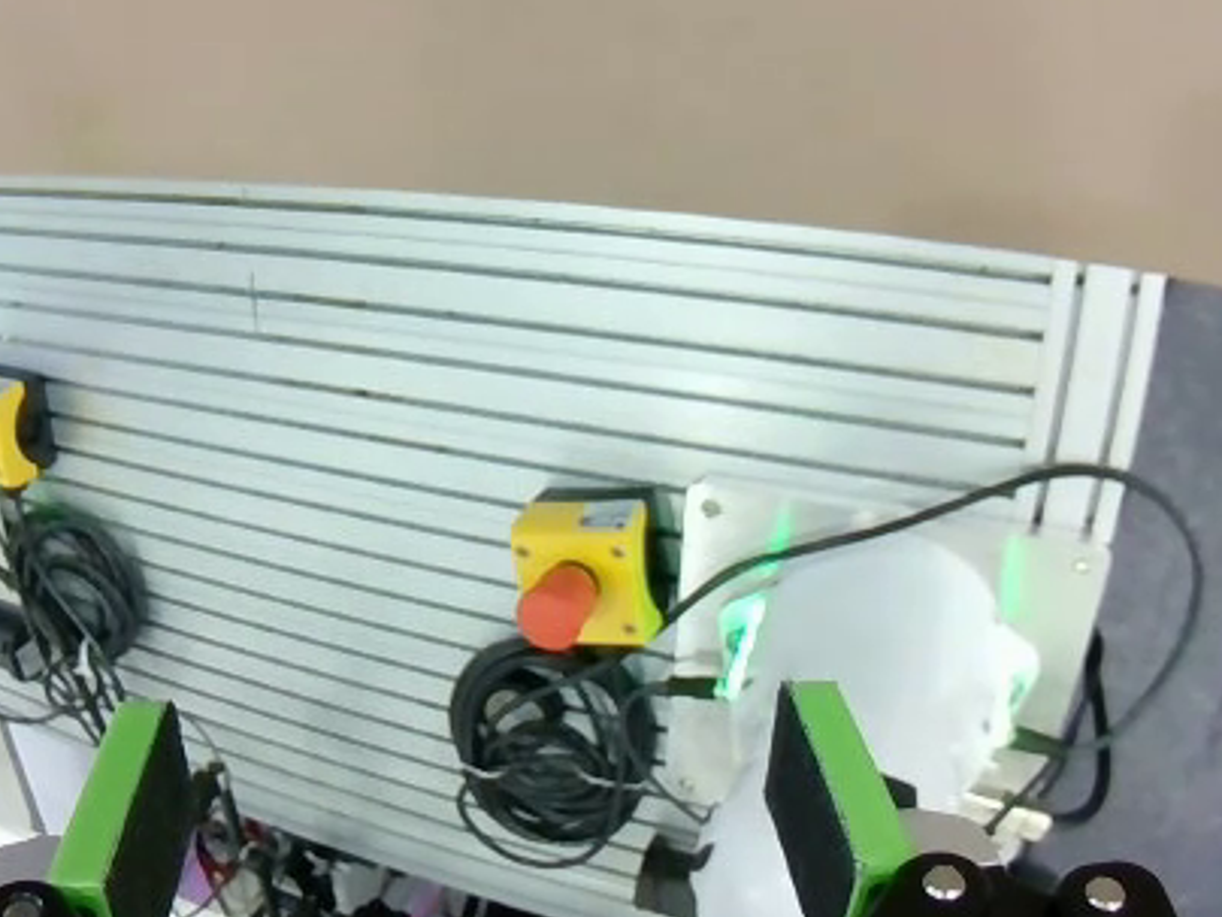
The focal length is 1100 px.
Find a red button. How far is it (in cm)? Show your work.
Position in the image: (555, 609)
Endpoints: (536, 642), (577, 568)
Size in pixels = √((577 - 536)² + (642 - 568)²) = 85 px
Physical size ≈ 4.6 cm
Distance = focal length × physical size / size in pixels = 1100 × 4.6 / 85 = 59.5 cm
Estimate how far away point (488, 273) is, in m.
0.622
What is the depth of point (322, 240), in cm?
66.1
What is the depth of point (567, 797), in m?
0.714
